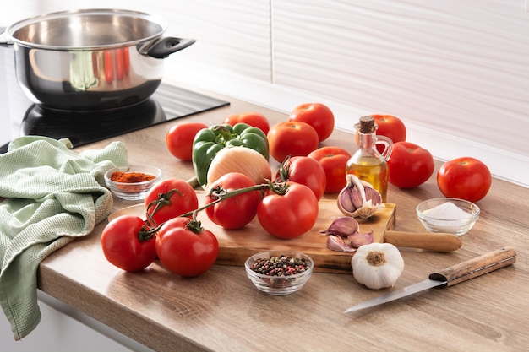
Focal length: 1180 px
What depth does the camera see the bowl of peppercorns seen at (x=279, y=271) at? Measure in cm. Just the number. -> 126.9
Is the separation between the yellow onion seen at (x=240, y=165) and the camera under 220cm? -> yes
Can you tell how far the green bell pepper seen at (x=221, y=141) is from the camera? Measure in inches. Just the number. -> 60.3
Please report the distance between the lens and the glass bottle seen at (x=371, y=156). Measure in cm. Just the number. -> 143.2
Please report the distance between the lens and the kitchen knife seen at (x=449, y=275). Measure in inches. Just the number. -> 50.1
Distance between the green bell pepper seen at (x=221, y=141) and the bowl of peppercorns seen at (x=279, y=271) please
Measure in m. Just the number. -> 0.309
